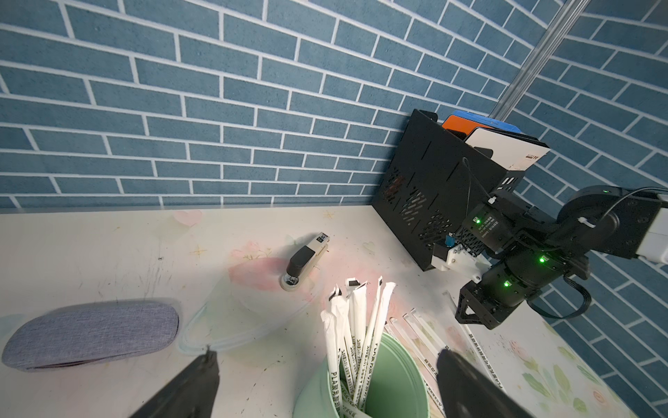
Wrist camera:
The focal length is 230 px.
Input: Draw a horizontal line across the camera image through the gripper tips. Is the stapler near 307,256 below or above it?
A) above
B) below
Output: A)
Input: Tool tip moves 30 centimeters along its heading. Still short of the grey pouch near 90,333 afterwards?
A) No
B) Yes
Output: A)
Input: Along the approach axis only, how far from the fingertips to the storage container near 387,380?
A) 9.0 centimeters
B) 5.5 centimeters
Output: A)
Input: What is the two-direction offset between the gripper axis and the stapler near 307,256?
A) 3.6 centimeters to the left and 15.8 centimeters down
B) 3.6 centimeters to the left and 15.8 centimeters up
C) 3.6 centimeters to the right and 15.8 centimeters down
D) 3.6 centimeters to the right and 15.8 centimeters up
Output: A)
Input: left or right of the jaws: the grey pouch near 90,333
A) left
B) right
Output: A)
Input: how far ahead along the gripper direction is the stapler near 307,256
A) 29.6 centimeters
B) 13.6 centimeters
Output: A)
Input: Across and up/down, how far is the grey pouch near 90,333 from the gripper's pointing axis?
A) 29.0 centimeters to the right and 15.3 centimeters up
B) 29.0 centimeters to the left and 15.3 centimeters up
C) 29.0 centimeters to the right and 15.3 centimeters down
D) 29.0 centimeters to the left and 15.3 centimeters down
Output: D)
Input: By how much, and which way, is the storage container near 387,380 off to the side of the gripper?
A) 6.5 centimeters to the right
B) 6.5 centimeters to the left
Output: A)
